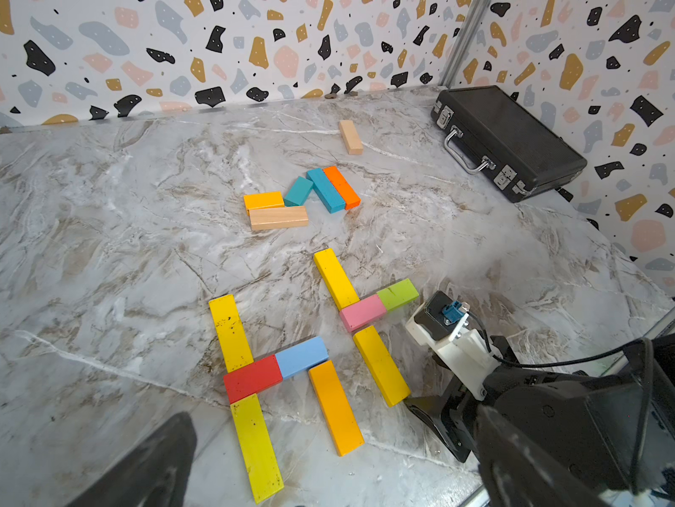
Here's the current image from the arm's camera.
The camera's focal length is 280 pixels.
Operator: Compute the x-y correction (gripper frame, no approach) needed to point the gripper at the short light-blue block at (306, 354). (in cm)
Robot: To line the gripper up with the short light-blue block at (306, 354) in its own frame, it should move 3.3 centimeters left and 15.8 centimeters down.
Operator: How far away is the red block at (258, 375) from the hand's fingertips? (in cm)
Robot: It measures 25.0 centimeters.
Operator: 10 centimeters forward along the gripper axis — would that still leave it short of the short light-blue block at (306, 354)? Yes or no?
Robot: Yes.
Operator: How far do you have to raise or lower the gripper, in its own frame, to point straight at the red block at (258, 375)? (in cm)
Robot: The gripper's vertical error to the red block at (258, 375), expressed in its own frame, is 16.2 centimeters down.
